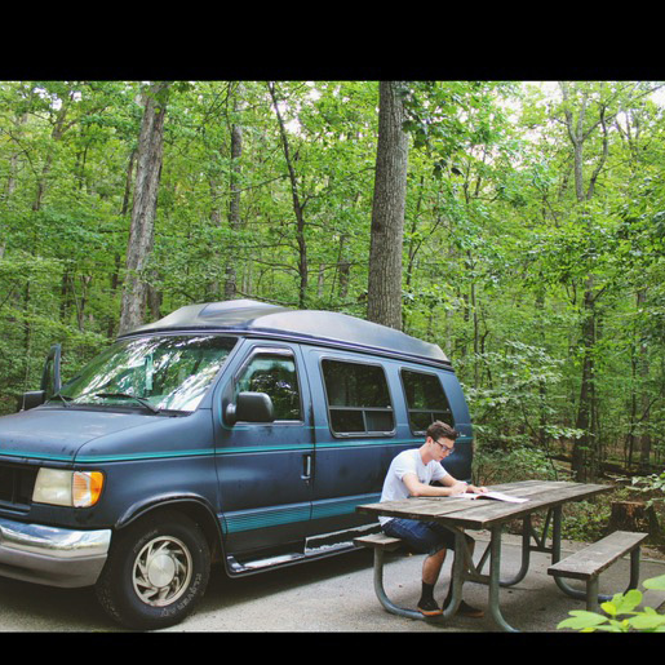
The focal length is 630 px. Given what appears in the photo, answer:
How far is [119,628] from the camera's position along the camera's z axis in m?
4.28

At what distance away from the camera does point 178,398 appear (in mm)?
5020

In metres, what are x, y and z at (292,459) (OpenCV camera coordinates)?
(-0.36, 1.15, 5.64)

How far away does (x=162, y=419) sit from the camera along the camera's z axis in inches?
184

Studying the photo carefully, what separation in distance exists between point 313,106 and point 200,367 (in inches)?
399

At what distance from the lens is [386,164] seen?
9506 mm

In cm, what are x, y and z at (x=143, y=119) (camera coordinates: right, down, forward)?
(-361, -407, 1207)

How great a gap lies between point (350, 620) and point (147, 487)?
6.17ft

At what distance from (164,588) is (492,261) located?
10003 millimetres

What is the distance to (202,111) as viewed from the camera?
584 inches

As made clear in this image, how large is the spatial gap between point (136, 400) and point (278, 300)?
8.08 m

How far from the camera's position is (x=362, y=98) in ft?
45.7

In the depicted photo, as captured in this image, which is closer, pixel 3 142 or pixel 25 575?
pixel 25 575

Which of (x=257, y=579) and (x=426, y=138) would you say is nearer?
(x=257, y=579)

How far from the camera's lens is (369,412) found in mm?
6872

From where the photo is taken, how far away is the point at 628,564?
7229 mm

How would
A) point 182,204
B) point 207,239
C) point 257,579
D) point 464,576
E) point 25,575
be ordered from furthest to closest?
point 182,204 > point 207,239 > point 257,579 > point 464,576 > point 25,575

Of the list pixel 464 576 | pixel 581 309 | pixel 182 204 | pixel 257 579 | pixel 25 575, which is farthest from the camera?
pixel 182 204

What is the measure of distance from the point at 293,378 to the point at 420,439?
232 centimetres

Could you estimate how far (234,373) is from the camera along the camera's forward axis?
5.25m

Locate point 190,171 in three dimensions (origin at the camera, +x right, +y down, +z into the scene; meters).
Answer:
(-4.11, -4.66, 18.22)

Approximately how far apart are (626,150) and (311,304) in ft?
44.4

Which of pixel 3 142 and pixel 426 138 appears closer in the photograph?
pixel 426 138
